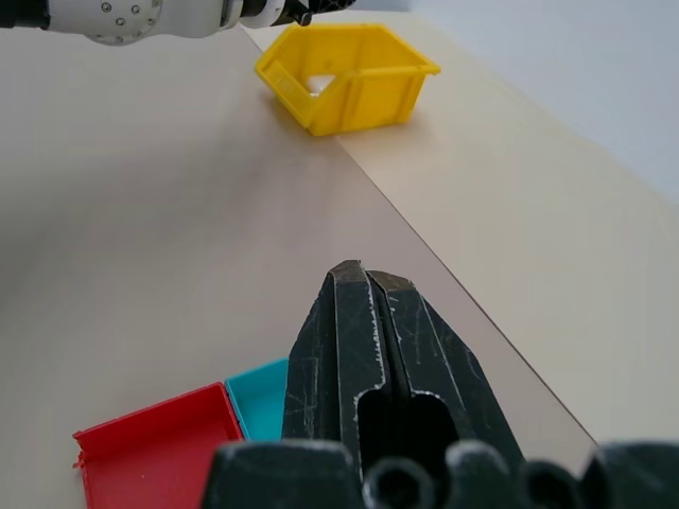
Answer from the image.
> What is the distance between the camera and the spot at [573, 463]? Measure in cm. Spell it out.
twenty-seven centimetres
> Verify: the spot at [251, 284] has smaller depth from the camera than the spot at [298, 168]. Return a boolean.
true
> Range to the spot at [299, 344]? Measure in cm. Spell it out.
seven centimetres
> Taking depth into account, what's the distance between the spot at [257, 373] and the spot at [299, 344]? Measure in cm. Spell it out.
eighteen centimetres
